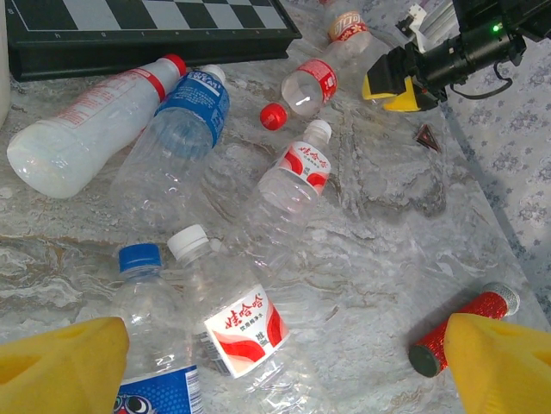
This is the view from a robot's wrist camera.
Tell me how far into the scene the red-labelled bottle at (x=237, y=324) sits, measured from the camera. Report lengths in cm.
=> 25.4 centimetres
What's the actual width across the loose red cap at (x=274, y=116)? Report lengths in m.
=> 0.031 metres
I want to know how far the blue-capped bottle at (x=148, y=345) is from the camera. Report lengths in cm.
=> 23.8 centimetres
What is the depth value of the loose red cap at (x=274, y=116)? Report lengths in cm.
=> 39.6 centimetres
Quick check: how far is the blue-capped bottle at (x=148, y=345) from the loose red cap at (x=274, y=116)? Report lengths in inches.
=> 10.7 inches
